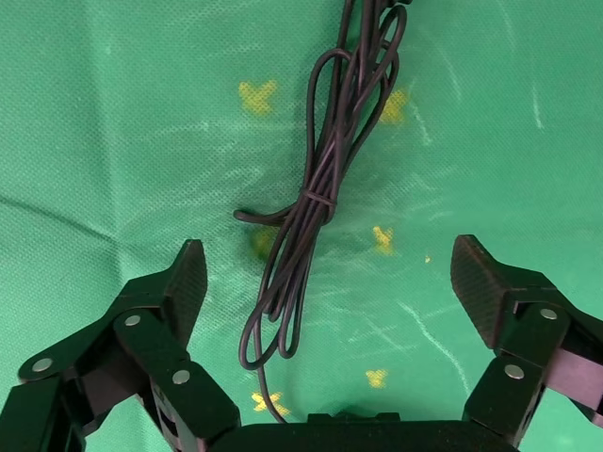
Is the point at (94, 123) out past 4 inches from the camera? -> Yes.
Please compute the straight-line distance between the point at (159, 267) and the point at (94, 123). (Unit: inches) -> 2.4
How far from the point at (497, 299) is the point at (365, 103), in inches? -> 3.4
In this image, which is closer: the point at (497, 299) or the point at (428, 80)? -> point at (497, 299)
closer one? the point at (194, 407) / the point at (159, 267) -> point at (194, 407)
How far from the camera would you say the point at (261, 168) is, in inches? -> 6.5
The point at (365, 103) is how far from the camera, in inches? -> 6.2
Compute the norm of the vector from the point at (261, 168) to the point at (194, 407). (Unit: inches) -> 4.2
